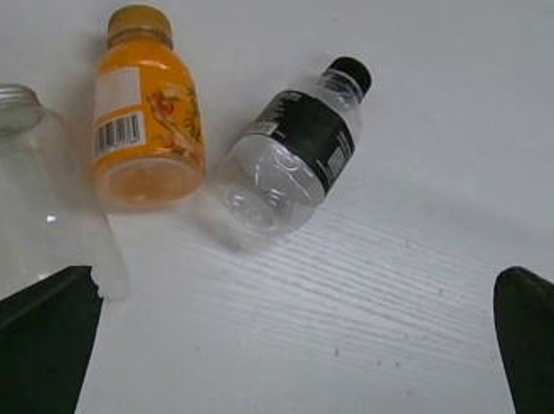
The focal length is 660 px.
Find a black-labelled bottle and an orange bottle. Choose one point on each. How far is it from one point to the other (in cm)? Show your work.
Black-labelled bottle: pixel (295, 140), depth ≈ 38.9 cm
Orange bottle: pixel (147, 110), depth ≈ 35.7 cm
Gap across the image ≈ 8.0 cm
Depth gap = 38.9 − 35.7 = 3.2 cm
Distance = √(gap across the image² + depth gap²) = √(8.0² + 3.2²) = 8.6 cm
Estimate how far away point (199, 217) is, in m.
0.417
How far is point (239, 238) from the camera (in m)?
0.423
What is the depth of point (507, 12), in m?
0.558
